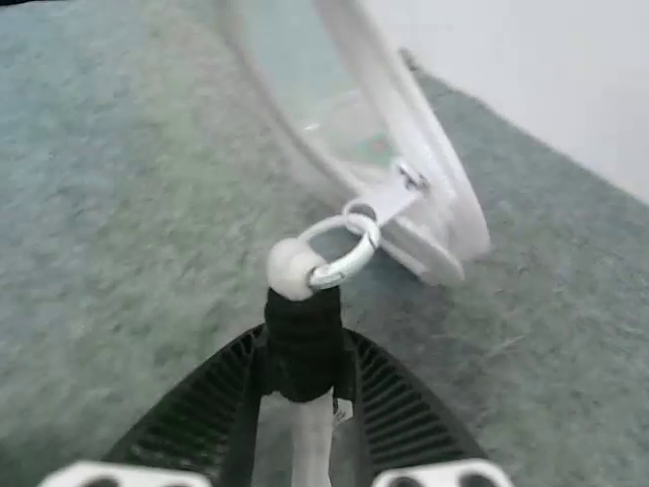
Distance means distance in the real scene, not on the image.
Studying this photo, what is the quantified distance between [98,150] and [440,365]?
10.51 inches

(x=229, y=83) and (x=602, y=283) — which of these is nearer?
(x=602, y=283)

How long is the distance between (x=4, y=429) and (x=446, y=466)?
212 millimetres

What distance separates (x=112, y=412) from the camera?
0.213 m

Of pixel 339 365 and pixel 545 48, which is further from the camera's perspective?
pixel 545 48

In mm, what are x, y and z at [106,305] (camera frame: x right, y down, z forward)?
(-121, 33, 245)

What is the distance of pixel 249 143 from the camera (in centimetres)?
35.3

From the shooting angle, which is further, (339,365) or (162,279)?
(162,279)

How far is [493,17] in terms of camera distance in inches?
16.91

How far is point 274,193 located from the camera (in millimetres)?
319

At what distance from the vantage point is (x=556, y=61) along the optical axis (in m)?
0.402

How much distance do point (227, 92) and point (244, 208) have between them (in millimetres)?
139

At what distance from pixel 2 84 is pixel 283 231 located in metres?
0.253

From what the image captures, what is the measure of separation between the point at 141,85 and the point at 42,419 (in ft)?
0.881

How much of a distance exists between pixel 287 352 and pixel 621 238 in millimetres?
330

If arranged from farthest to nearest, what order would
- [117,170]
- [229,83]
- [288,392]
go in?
[229,83] > [117,170] > [288,392]

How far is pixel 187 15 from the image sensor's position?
45.8cm

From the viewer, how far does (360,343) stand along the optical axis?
0.405 feet

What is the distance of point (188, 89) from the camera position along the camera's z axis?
1.256ft

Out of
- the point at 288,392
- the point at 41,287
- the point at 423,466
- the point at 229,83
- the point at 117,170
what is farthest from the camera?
the point at 229,83

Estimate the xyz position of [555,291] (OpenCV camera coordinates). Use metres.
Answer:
(0.147, 0.032, 0.306)

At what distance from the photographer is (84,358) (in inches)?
8.90

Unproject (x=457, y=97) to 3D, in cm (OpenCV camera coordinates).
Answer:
(12.3, -14.6, 45.7)
